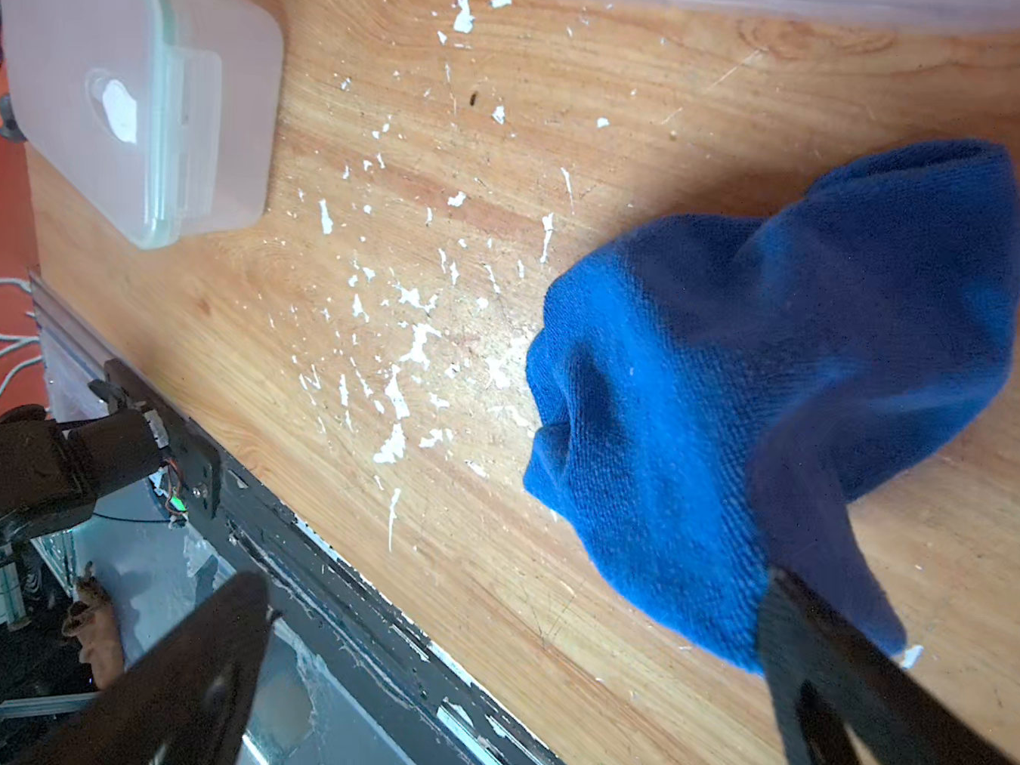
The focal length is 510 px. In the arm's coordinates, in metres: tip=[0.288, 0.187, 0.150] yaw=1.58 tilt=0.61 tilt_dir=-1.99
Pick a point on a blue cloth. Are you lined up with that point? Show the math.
Blue cloth: at (756, 363)
Where the gripper would land if lowered vertically: (615, 472)
Error right in the image ≈ 0.030 m
Error up in the image ≈ 0.032 m
Image right, in the arm's axes = (cos(yaw), sin(yaw)) = (cos(1.58), sin(1.58)) = (-0.009, 1.000)
Image up, in the arm's axes = (-sin(yaw), cos(yaw)) = (-1.000, -0.009)
Move = error right · image right + error up · image up = 0.030 · (-0.009, 1.000) + 0.032 · (-1.000, -0.009) = (-0.032, 0.030) m
Target = tip + move = (0.288, 0.187) + (-0.032, 0.030) = (0.256, 0.217) m
Distance to move = √((-0.032)² + 0.030²) = 0.044 m
Lined up (within 0.02 m)? 0.044 ≥ 0.02, so no
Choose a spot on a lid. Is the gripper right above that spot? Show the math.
Lid: at (86, 7)
Where the gripper would land if lowered vertically: (615, 472)
Error right in the image ≈ -0.299 m
Error up in the image ≈ 0.153 m
Image right, in the arm's axes = (cos(yaw), sin(yaw)) = (cos(1.58), sin(1.58)) = (-0.009, 1.000)
Image up, in the arm's axes = (-sin(yaw), cos(yaw)) = (-1.000, -0.009)
Move = error right · image right + error up · image up = -0.299 · (-0.009, 1.000) + 0.153 · (-1.000, -0.009) = (-0.150, -0.300) m
Target = tip + move = (0.288, 0.187) + (-0.150, -0.300) = (0.138, -0.113) m
Distance to move = √((-0.150)² + (-0.300)²) = 0.335 m
Lined up (within 0.02 m)? 0.335 ≥ 0.02, so no
